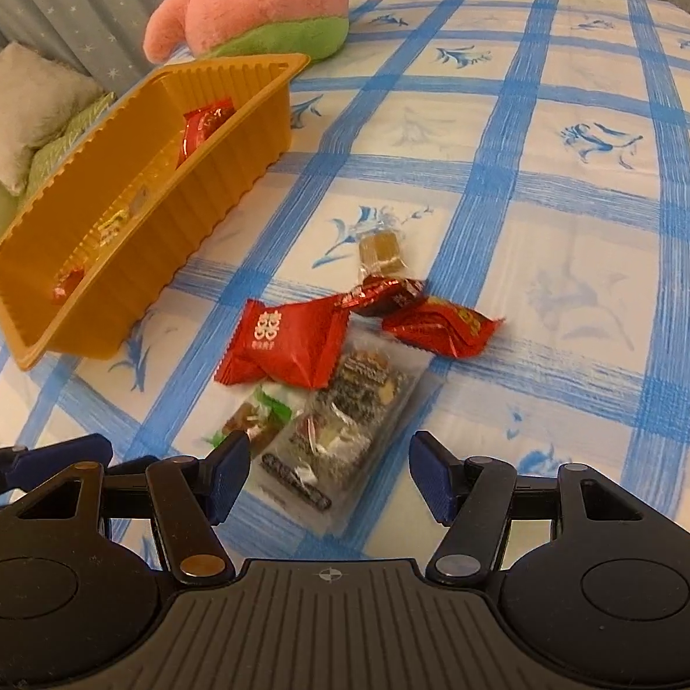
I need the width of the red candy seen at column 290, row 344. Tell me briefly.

Looks like 3.5 cm.

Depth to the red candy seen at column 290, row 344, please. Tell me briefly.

Around 19.1 cm.

